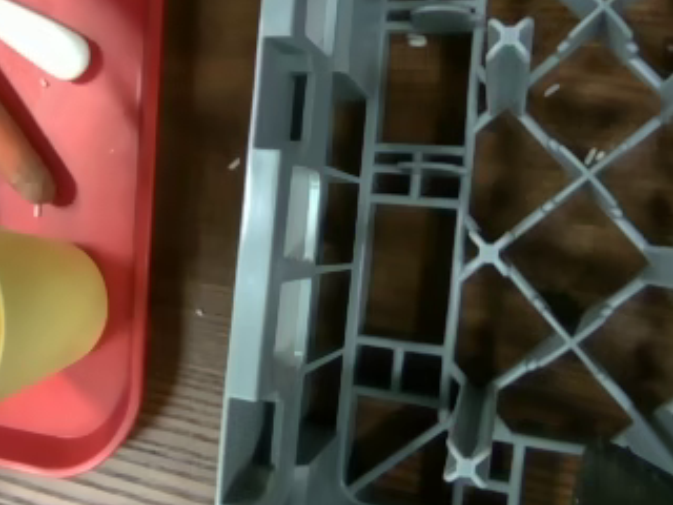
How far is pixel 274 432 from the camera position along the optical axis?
0.200 metres

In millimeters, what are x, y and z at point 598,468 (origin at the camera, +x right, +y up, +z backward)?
(34, -28, -96)

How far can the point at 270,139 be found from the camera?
180mm

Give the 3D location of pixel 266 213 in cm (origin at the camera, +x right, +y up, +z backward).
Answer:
(-1.9, 1.0, -17.5)

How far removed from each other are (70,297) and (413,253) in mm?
134

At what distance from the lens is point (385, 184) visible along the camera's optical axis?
0.857 feet

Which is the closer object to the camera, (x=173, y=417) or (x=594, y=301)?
(x=594, y=301)

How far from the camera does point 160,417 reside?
0.967 ft

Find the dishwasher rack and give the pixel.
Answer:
(594, 163)

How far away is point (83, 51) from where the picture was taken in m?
0.291

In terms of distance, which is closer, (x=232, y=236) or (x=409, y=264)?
(x=409, y=264)

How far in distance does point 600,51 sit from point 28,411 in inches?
11.18

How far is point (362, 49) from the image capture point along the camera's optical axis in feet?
0.772

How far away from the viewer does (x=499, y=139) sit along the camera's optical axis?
0.256 m

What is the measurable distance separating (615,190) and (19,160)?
0.789 ft

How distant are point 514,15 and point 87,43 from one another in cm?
18.3

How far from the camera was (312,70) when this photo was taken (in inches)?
7.60

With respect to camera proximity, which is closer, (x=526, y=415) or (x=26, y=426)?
(x=526, y=415)
